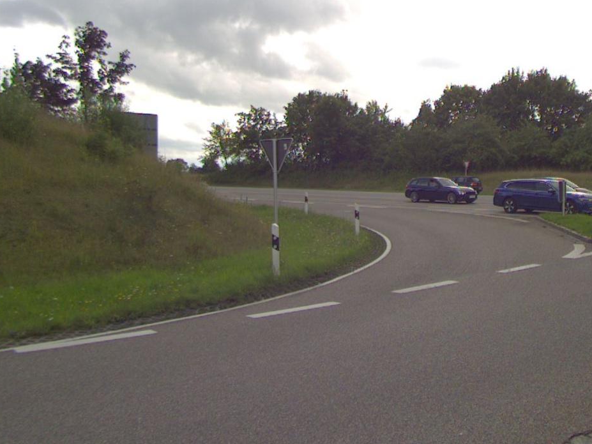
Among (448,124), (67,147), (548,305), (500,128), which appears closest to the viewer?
(548,305)

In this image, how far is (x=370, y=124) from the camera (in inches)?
2844

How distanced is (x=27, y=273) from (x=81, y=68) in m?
21.9

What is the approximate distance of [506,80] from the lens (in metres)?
73.7

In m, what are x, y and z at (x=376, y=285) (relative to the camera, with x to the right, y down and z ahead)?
(1.39, 1.02, 10.64)

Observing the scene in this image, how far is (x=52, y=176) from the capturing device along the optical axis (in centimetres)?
1568

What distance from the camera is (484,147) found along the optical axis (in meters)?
60.8

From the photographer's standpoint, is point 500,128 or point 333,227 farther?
point 500,128

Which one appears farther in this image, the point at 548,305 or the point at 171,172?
the point at 171,172

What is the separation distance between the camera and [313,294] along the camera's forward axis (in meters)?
10.0

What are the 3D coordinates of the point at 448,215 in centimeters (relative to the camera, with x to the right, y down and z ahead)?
(607, -24, 2452)

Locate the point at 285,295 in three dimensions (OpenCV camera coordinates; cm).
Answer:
(-13, 110, 997)

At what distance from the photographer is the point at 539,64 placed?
2837 inches

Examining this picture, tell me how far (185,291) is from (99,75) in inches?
1015

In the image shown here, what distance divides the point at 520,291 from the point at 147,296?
557cm

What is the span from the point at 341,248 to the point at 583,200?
14704 mm

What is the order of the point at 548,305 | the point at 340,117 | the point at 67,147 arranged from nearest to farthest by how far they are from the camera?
the point at 548,305
the point at 67,147
the point at 340,117

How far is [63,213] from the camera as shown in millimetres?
14304

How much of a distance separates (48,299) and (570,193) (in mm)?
21763

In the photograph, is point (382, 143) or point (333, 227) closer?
point (333, 227)

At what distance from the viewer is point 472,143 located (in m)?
60.2

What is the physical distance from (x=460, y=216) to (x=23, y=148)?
1546 centimetres

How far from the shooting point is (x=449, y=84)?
245 ft
